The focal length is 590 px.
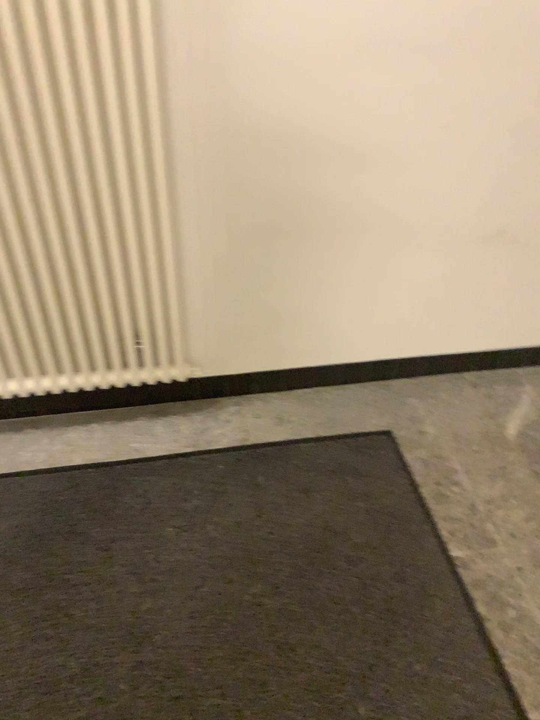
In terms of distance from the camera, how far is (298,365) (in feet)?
6.61

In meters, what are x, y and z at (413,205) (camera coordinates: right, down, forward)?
(0.42, -0.43, 1.71)

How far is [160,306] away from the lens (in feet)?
5.80

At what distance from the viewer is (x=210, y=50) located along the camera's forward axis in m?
1.38

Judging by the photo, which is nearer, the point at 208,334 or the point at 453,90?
the point at 453,90

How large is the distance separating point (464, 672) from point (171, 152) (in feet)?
4.60

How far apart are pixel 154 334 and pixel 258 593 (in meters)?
0.81

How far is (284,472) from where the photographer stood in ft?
5.73

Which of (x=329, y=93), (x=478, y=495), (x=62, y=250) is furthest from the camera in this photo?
(x=478, y=495)

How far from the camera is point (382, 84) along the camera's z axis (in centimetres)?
149

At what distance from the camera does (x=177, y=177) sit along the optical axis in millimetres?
1551

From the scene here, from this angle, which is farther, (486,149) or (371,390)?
(371,390)

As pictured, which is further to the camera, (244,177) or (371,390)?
(371,390)

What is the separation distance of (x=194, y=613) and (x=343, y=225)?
3.64ft

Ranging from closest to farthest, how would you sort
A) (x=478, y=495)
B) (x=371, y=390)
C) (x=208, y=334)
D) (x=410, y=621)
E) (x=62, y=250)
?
(x=410, y=621) < (x=62, y=250) < (x=478, y=495) < (x=208, y=334) < (x=371, y=390)

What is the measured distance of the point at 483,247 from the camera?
185 centimetres

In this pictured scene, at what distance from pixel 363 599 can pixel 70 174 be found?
1249 millimetres

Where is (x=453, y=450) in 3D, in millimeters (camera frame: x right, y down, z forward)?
(568, 302, 1828)

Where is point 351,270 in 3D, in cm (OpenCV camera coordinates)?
(25, -25, 182)

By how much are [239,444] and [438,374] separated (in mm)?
780

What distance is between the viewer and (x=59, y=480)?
1720mm

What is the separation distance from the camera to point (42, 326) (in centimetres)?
167

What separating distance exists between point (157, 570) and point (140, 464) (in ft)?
1.25
